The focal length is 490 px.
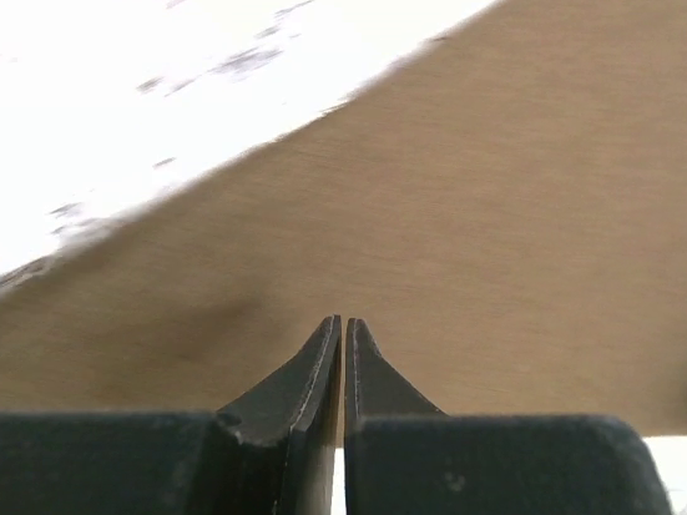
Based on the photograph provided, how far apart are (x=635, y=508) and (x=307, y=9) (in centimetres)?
17.1

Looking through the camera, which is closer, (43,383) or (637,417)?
(43,383)

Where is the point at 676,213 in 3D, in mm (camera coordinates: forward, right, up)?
(276, 195, 26)

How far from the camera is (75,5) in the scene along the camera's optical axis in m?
0.138

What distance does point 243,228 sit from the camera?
0.168 metres

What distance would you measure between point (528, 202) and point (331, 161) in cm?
10.2

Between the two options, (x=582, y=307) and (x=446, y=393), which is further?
(x=582, y=307)

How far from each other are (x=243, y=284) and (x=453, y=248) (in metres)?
0.091

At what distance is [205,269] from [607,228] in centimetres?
20.6

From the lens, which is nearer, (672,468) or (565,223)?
(565,223)

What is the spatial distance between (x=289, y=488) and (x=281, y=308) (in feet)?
0.430

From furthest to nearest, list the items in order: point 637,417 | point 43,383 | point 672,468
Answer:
point 672,468 → point 637,417 → point 43,383

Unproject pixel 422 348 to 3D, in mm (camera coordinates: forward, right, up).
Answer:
(213, 35, -40)

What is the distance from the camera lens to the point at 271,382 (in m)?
0.095

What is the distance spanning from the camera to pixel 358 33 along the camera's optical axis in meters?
0.175

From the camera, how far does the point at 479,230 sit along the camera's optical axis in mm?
214

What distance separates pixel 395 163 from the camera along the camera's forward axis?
19.0 cm

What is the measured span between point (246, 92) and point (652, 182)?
22.5 centimetres

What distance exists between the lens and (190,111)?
156 millimetres

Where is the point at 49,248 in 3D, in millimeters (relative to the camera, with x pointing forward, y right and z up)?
(146, -86, 3)

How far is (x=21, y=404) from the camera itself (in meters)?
0.150

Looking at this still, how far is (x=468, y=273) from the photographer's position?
21.6 cm

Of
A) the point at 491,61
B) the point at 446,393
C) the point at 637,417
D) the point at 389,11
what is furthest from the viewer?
the point at 637,417
